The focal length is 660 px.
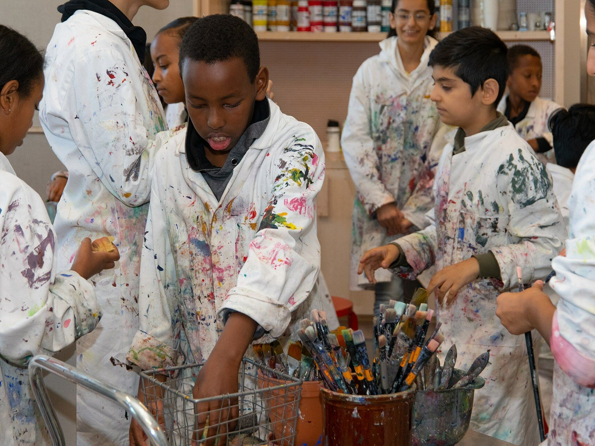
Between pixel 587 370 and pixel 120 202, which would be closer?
pixel 587 370

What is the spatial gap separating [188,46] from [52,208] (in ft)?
3.45

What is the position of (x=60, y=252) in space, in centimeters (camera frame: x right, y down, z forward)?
(-53, 7, 147)

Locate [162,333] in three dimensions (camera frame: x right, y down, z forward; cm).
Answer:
(-25, 20, 120)

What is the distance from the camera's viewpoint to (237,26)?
1.17m

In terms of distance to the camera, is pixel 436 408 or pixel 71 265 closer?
pixel 436 408

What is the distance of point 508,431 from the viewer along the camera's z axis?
5.21ft

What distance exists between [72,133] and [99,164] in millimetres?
91

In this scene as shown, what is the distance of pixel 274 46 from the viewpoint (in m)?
3.76

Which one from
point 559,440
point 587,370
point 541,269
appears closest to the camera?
point 587,370

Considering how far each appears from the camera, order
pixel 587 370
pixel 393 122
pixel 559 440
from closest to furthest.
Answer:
pixel 587 370 < pixel 559 440 < pixel 393 122

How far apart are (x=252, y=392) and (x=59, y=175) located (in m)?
1.50

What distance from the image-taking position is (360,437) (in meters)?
0.86

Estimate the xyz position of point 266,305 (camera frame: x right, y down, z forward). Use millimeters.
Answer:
(-44, 118, 934)

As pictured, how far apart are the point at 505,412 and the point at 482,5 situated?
2.36 meters

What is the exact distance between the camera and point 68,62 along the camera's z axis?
139 centimetres

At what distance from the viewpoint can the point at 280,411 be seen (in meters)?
0.91

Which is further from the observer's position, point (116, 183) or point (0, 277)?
point (116, 183)

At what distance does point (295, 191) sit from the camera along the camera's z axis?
1.09 meters

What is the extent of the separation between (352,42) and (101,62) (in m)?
2.61

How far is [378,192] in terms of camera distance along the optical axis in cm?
271

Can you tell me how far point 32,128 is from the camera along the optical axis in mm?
2940

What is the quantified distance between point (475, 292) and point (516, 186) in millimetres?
282
